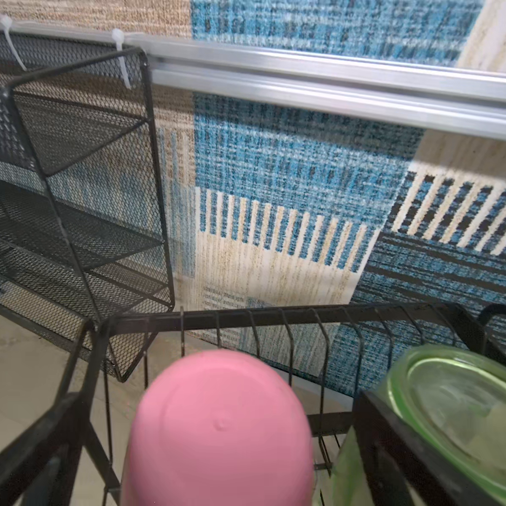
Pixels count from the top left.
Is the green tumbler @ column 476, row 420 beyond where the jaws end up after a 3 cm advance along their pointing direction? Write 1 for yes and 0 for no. 0
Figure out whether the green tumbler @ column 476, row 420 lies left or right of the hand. right
